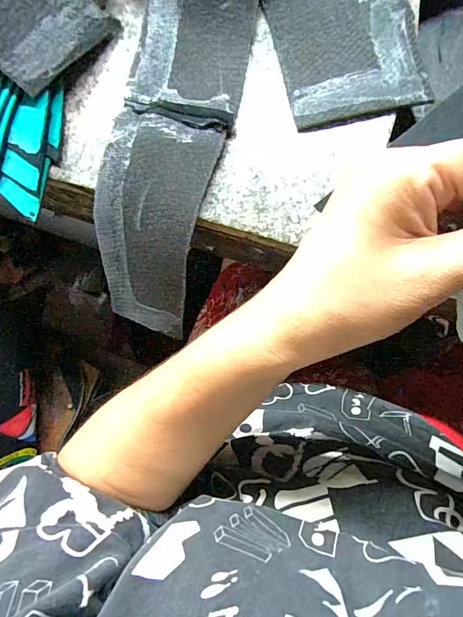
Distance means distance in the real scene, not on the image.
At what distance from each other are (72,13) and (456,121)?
26.2 centimetres

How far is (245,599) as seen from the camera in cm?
16.7

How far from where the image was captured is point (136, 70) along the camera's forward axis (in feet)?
0.85

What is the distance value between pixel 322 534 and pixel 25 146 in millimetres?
315

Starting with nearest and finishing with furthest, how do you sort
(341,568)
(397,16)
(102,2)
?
1. (341,568)
2. (397,16)
3. (102,2)

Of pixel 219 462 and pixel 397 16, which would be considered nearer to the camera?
pixel 397 16

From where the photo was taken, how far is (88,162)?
0.27m

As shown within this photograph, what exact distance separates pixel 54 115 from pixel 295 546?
0.32 metres

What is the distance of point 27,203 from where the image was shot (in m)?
0.28

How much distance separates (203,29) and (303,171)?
11.8 cm

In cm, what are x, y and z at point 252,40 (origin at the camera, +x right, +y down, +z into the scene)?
(1.4, -18.0, 25.9)

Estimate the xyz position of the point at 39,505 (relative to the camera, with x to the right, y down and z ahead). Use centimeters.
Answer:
(-10.8, 11.1, 21.6)

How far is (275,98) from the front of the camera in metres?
0.26

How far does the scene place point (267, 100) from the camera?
25.7 centimetres

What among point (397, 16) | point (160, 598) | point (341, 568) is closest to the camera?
point (160, 598)

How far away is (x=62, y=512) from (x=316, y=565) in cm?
14.1

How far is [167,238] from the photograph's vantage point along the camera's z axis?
0.859 feet

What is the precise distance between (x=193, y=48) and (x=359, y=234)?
0.20 metres

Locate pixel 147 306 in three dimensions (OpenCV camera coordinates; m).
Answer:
(-0.065, -0.002, 0.298)

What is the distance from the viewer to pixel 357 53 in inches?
9.75

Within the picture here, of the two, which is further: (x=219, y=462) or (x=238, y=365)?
(x=219, y=462)

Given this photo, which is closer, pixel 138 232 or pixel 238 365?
pixel 238 365

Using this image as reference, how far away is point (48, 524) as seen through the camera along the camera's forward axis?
20.8 cm
